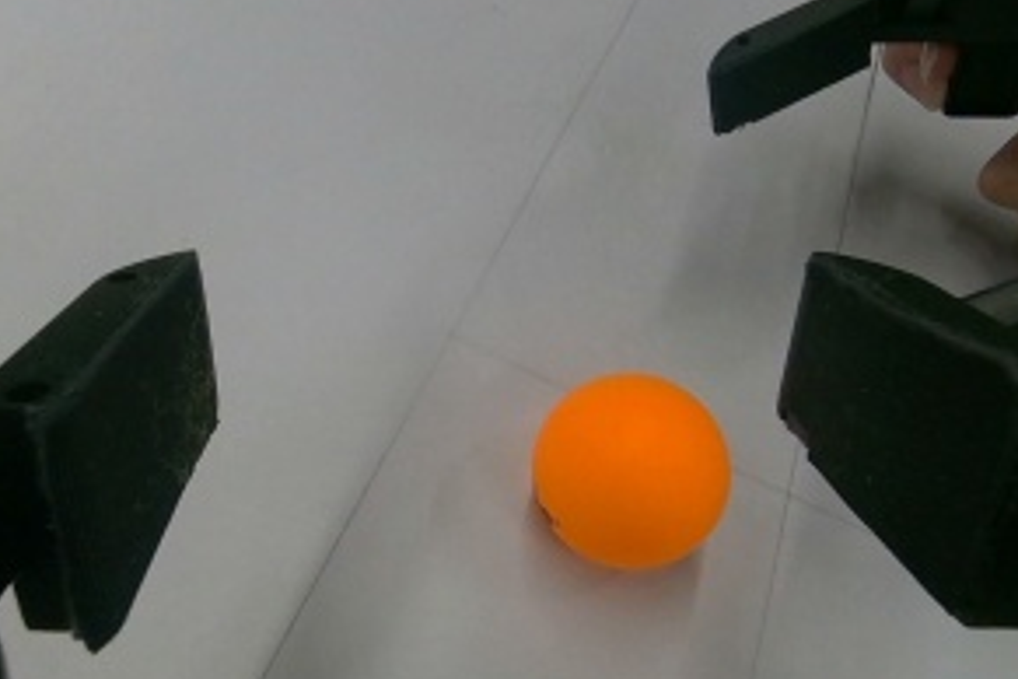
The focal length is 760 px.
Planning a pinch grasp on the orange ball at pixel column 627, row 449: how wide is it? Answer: ~38mm
